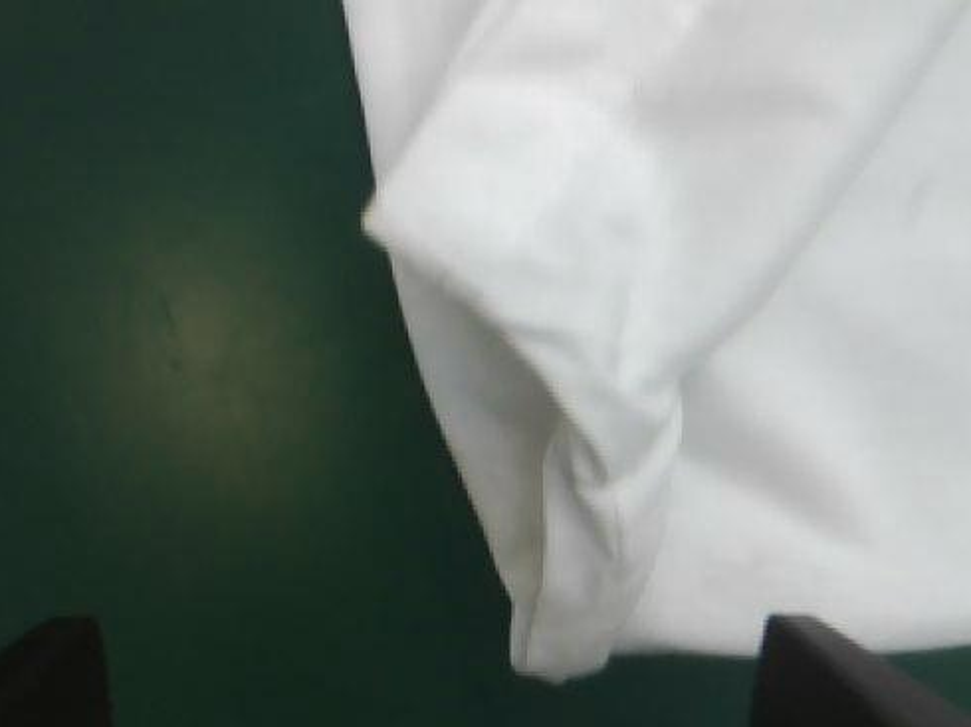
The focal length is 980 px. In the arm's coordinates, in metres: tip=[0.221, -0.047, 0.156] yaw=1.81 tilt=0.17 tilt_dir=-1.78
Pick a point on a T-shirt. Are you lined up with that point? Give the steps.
T-shirt: at (728, 252)
Spot straight below the gripper: (484, 508)
Gap right in the image ≈ 0.037 m
Gap up in the image ≈ 0.048 m
Image right, in the arm's axes = (cos(yaw), sin(yaw)) = (cos(1.81), sin(1.81)) = (-0.237, 0.972)
Image up, in the arm's axes = (-sin(yaw), cos(yaw)) = (-0.972, -0.237)
Move = gap right · image right + gap up · image up = 0.037 · (-0.237, 0.972) + 0.048 · (-0.972, -0.237) = (-0.055, 0.025) m
Goal = tip + move = (0.221, -0.047) + (-0.055, 0.025) = (0.166, -0.022) m
Length of the move = √((-0.055)² + 0.025²) = 0.060 m
Lined up (within 0.02 m)? 0.060 ≥ 0.02, so no
